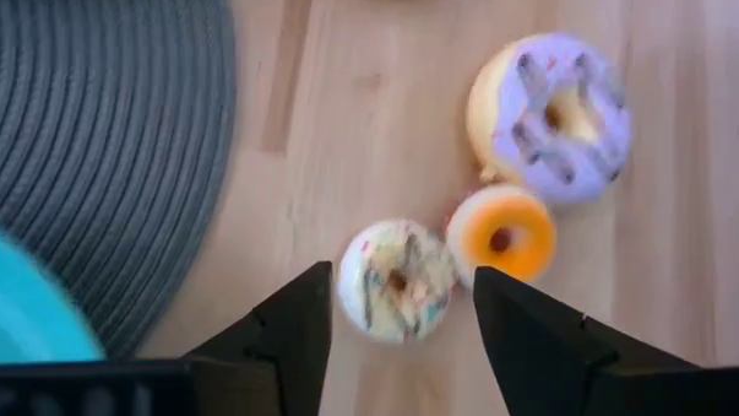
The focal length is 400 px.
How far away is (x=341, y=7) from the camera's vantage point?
17.8 centimetres

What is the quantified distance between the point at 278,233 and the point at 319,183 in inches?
1.03

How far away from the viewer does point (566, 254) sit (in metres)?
0.194

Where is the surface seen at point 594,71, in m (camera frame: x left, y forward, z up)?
(-0.103, 0.181, 0.062)

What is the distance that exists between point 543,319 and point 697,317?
0.209m

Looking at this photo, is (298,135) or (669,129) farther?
(669,129)

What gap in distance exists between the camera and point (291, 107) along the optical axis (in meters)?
0.164

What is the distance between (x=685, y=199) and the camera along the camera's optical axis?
226mm

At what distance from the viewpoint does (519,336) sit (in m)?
0.081

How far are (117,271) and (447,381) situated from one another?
13.3 centimetres

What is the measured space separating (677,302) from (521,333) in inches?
7.53

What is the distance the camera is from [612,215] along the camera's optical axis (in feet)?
0.679

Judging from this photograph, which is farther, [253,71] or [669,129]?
[669,129]

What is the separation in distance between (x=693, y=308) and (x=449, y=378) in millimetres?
154

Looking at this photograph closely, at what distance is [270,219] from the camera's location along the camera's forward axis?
0.506ft

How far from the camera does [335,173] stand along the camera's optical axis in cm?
16.5

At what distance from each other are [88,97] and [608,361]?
0.170 m

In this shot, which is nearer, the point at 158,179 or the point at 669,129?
the point at 158,179

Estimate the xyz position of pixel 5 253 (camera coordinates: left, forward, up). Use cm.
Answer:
(10.3, 11.2, -1.3)

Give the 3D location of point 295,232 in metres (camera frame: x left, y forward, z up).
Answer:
(0.029, 0.156, -0.010)

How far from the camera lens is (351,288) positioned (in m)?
0.143
